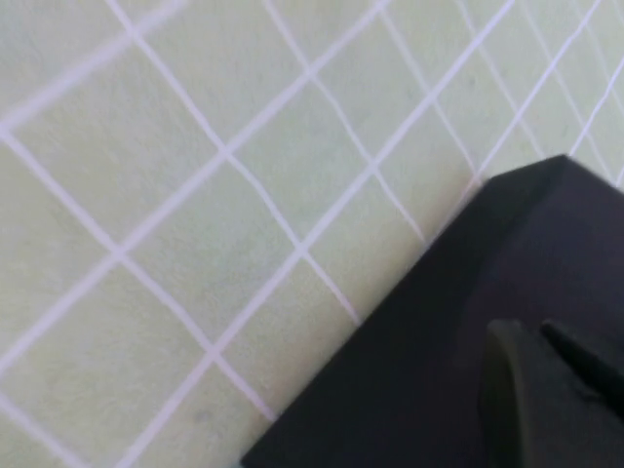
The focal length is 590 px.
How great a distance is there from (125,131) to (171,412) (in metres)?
0.079

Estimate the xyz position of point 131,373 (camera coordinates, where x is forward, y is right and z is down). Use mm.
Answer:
(159, -47, 35)

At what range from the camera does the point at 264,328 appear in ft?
0.605

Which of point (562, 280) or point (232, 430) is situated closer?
point (232, 430)

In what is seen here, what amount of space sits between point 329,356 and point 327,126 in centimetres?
7.9

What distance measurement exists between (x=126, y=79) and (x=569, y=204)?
0.160 m

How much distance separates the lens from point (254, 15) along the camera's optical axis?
0.619 ft

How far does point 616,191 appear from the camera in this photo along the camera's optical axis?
0.768 ft

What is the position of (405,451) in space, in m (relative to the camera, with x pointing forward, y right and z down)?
(0.164, 0.027, 0.058)

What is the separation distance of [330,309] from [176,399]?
60 mm

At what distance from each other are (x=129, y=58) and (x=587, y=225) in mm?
170

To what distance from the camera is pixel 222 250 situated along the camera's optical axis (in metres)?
0.177

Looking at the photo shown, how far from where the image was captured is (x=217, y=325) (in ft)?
0.573

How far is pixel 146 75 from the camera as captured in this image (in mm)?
166

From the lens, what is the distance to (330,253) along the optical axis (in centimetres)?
20.2

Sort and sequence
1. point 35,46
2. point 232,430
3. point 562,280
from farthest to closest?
point 562,280 > point 232,430 > point 35,46

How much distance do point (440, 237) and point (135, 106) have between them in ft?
0.416

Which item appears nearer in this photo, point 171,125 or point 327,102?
point 171,125

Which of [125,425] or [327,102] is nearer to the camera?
[125,425]

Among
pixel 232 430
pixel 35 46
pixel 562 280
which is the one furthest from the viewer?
pixel 562 280

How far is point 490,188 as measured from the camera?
0.245 meters

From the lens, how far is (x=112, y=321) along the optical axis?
157mm

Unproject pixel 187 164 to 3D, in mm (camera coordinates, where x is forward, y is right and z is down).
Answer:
(172, -35, -23)
